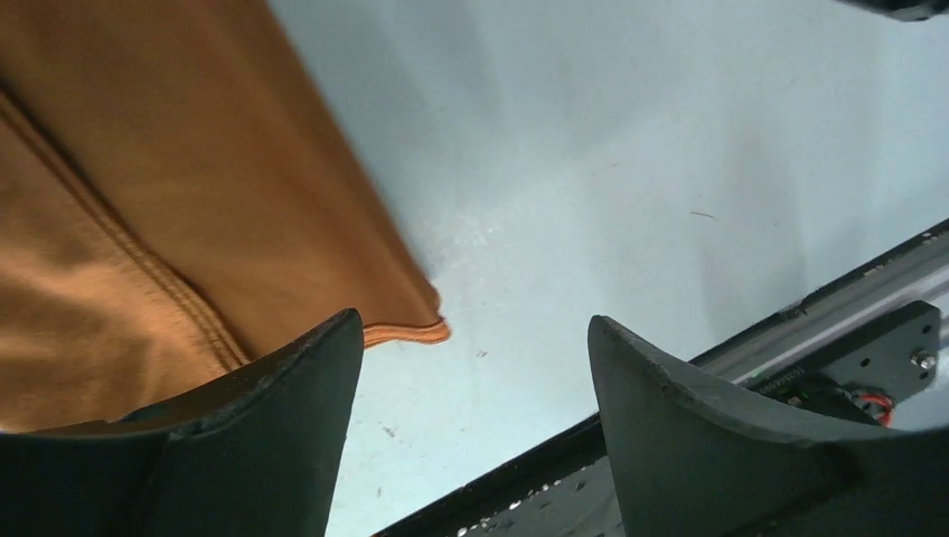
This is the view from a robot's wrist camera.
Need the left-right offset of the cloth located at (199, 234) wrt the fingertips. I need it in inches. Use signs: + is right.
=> -3.7
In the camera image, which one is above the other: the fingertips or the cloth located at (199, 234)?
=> the cloth located at (199, 234)
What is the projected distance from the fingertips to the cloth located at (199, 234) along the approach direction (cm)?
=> 3.2
